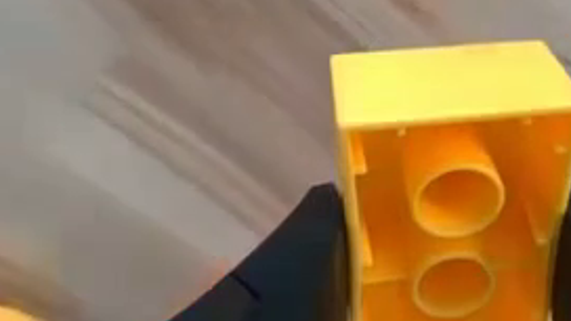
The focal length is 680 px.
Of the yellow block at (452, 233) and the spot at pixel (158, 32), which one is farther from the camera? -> the spot at pixel (158, 32)
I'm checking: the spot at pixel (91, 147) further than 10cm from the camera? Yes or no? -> yes
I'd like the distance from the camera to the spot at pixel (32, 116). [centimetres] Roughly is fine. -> approx. 18cm
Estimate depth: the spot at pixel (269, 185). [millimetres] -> approx. 192mm
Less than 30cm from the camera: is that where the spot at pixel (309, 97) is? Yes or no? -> yes
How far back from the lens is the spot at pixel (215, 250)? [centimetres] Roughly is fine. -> approx. 20cm
